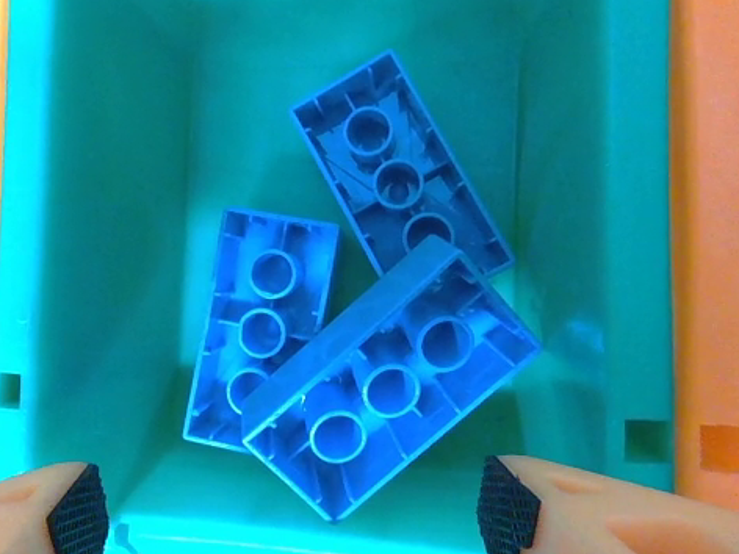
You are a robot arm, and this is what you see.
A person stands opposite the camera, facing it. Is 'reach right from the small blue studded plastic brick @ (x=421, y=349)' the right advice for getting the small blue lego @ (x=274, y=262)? yes
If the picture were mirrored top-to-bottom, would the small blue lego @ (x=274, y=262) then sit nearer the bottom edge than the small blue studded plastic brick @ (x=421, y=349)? yes
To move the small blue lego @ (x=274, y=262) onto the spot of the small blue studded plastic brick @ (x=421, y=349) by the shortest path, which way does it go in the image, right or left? right
